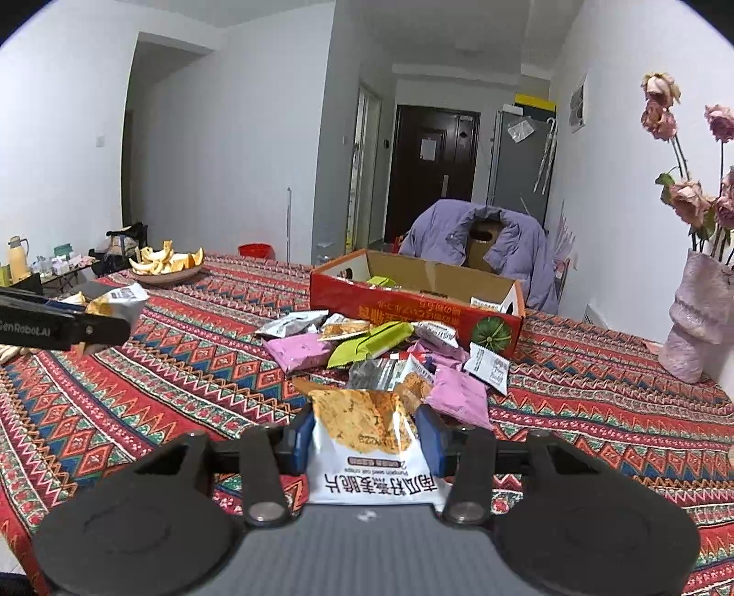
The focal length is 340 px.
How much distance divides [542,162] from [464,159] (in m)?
1.963

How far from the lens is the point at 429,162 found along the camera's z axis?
436.6 centimetres

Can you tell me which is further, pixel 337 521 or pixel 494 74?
pixel 494 74

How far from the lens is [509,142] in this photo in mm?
2489

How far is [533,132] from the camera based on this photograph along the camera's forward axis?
2.369m

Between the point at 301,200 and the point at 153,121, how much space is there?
2415 mm

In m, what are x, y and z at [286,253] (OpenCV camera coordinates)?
(-0.772, -0.733, 3.078)

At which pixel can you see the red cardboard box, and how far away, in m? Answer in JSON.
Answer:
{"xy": [413, 312], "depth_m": 0.486}

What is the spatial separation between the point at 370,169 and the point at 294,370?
4.149 metres

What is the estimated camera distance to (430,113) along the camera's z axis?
403.9 centimetres

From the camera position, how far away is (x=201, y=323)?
1.604 ft

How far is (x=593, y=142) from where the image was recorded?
138.4cm

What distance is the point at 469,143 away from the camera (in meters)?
4.076

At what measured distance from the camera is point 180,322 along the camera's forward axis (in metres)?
0.482

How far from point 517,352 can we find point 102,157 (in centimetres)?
305.9

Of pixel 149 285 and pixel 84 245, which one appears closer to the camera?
pixel 149 285

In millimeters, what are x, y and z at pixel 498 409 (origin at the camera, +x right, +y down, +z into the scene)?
(146, 88, 360)

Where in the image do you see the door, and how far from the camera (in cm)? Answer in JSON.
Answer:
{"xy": [434, 170], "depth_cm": 438.9}

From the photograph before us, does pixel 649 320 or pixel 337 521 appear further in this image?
pixel 649 320
